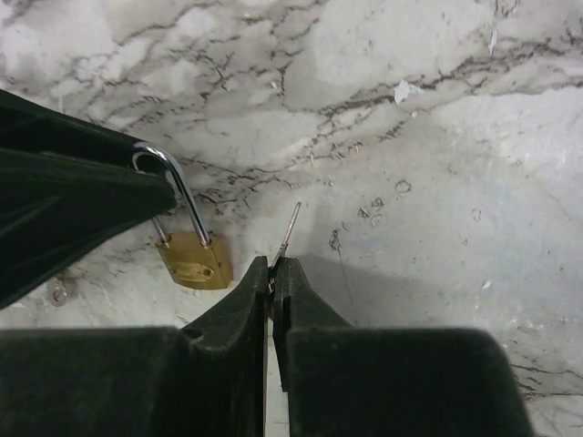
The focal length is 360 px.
> how far apart the point at x=546, y=131 and the point at x=167, y=114
Options: 8.9 centimeters | 4.8 centimeters | 16.5 centimeters | 2.6 centimeters
16.5 centimeters
> Camera distance of the point at x=63, y=96?
Options: 31.0 centimeters | 20.9 centimeters
20.9 centimeters
> how far away is the point at x=167, y=114 from the camera in this shot
Options: 9.6 centimeters | 66.1 centimeters | 34.7 centimeters | 18.2 centimeters
18.2 centimeters
> Estimate the camera's range to the point at x=394, y=211.
Options: 14.4 centimeters | 2.4 centimeters | 4.3 centimeters | 7.9 centimeters
14.4 centimeters
